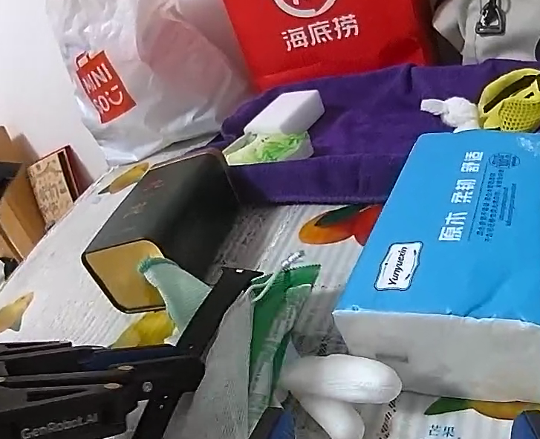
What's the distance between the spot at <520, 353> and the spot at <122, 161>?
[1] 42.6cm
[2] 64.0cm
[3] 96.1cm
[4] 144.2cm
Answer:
2
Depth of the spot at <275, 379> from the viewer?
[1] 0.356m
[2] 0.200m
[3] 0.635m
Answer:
2
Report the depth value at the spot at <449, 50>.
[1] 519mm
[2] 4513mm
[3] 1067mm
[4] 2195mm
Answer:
1
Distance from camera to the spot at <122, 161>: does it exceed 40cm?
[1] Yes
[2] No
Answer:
1
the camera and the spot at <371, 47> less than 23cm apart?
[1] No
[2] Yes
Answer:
1
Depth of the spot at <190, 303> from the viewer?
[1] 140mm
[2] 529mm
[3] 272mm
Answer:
3
